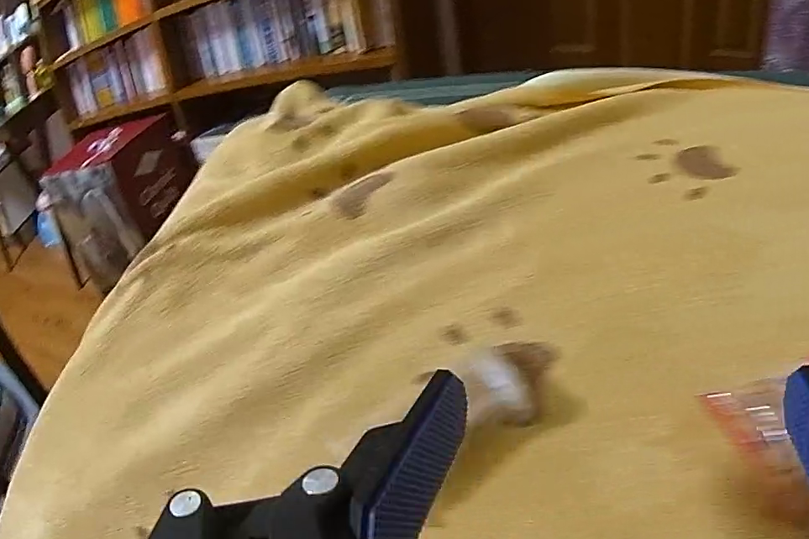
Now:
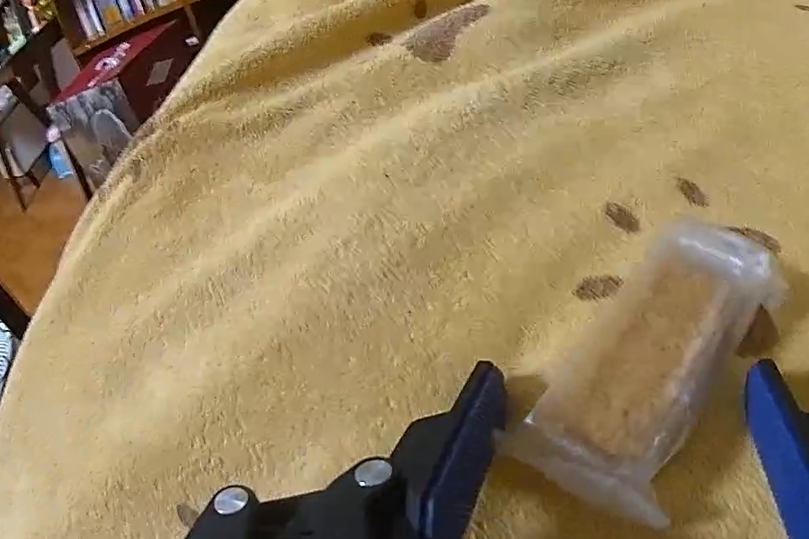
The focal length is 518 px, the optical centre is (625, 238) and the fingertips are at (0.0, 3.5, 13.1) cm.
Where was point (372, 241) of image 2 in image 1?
[302, 341]
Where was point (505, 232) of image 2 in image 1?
[381, 340]
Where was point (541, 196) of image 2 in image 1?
[408, 318]
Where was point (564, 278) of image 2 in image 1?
[412, 370]
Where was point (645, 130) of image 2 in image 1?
[485, 271]
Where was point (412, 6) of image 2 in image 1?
[342, 169]
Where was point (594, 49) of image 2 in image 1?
[462, 209]
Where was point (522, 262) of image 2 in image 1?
[389, 360]
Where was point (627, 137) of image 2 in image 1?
[471, 276]
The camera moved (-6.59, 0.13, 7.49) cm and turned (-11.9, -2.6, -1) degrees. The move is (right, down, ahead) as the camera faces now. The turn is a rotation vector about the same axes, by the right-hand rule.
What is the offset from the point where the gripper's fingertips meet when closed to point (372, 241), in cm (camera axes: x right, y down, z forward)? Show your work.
Match in image 1: (302, 341)
Lens distortion: too large to triangulate
Estimated depth ≈ 14.0 cm
Right of the camera ≈ -7.5 cm
Down from the camera ≈ 0.1 cm
From the fingertips = (right, down, depth) - fingertips = (-7.5, 0.1, 14.0) - (0.0, 3.5, 13.1) = (-7.5, -3.4, 0.9) cm
Between the fingers? no
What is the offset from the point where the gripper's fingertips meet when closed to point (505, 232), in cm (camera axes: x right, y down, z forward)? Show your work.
Match in image 1: (381, 340)
Lens distortion: too large to triangulate
Estimated depth ≈ 14.8 cm
Right of the camera = (x - centre x) · depth / focal length = (505 - 625) · 14.8 / 518 = -3.4 cm
Down from the camera = (y - centre y) · depth / focal length = (232 - 238) · 14.8 / 518 = -0.2 cm
From the fingertips = (right, down, depth) - fingertips = (-3.4, -0.2, 14.8) - (0.0, 3.5, 13.1) = (-3.4, -3.7, 1.7) cm
Between the fingers? no
